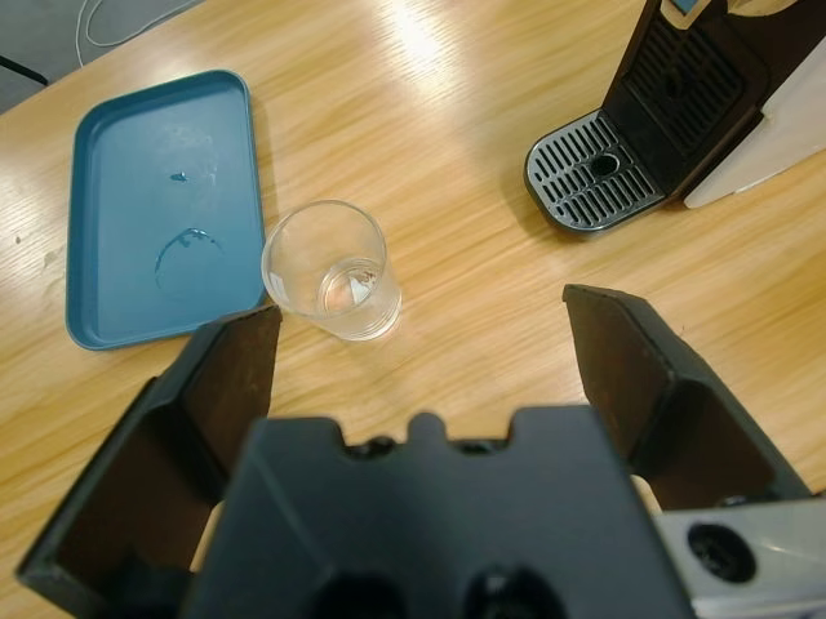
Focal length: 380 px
Which side of centre would the drip tray at x=586, y=177 appear on in a copy of this photo wrongly mirrored left-to-right twice, left or right?
Answer:
Right
When adding a border on one side to centre the drip tray at x=586, y=177, which side gets the border, right or left?
Answer:
Right
If the robot turned its wrist camera as little as possible so that the blue tray at x=164, y=209 ended up dead centre, would it turn left or right?
Answer:
Left
Would a photo of the blue tray at x=164, y=209 taken from the same distance as one of the drip tray at x=586, y=177 show it larger?
Answer:
Yes
